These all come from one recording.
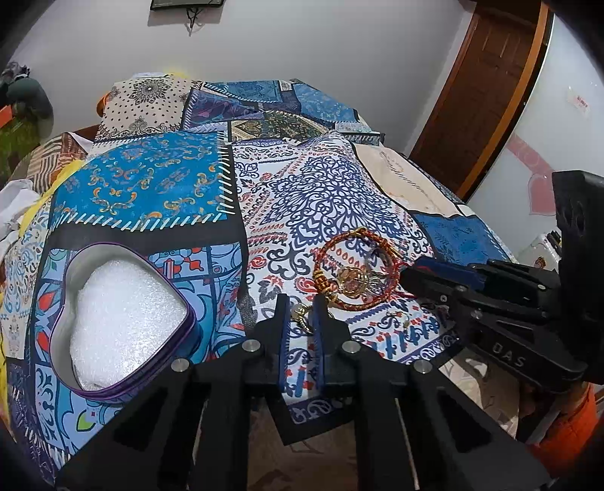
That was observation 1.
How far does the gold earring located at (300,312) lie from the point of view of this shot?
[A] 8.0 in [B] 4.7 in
[B] 4.7 in
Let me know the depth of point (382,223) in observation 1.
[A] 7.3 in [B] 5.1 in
[A] 7.3 in
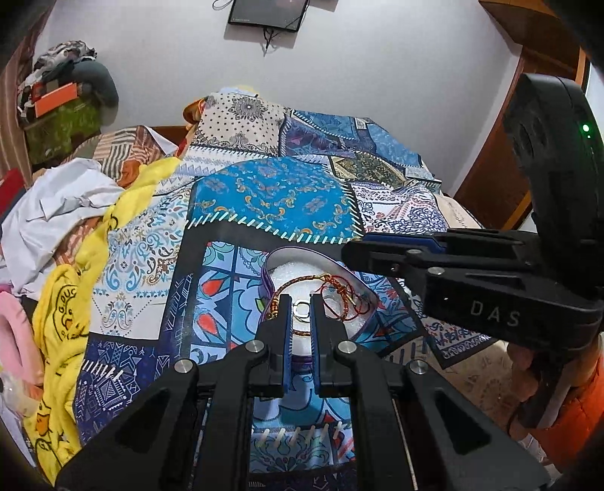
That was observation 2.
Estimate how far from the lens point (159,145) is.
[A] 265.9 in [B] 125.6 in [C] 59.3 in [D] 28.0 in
[D] 28.0 in
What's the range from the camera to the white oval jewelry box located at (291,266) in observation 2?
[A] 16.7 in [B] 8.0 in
[B] 8.0 in
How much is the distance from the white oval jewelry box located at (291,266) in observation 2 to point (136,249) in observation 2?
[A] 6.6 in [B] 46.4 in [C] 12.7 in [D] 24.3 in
[A] 6.6 in
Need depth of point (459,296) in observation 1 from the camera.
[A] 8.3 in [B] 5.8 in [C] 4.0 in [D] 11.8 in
[C] 4.0 in
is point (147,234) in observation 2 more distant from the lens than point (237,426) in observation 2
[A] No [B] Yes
[B] Yes
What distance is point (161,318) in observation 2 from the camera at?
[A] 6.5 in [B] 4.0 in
[A] 6.5 in
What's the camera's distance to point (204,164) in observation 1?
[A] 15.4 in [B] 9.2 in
[B] 9.2 in
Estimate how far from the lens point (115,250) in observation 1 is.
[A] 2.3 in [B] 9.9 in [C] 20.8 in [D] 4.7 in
[D] 4.7 in
